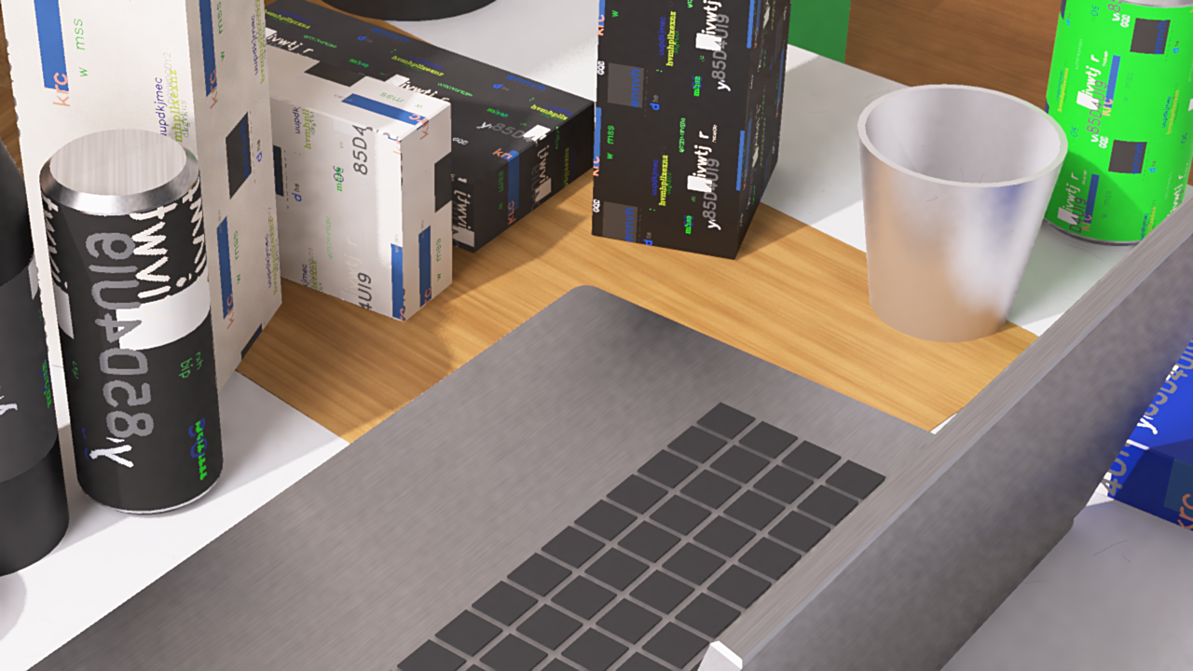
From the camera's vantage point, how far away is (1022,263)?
907 mm

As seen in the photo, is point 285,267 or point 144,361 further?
point 285,267

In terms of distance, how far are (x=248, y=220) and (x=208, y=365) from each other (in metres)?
0.10

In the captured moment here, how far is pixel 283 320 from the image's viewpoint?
91.8 centimetres

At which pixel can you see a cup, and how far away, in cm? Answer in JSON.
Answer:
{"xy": [950, 229], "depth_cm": 87.8}

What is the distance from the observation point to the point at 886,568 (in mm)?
527

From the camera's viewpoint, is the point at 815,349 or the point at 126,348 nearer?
the point at 126,348

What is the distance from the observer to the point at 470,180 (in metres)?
0.94

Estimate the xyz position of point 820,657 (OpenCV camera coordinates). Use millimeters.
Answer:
(53, 76, 529)

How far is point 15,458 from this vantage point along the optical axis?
0.76 metres

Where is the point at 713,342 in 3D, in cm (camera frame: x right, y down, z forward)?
(4.6, 0.3, 89.2)

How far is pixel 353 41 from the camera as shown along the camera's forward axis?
104.7 cm

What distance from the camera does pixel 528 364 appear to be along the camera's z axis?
876 millimetres

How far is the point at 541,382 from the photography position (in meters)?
0.87

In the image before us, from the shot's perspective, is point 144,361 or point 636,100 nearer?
point 144,361

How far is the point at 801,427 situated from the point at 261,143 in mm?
235

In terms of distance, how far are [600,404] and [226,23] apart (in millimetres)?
199

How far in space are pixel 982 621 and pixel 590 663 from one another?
140mm
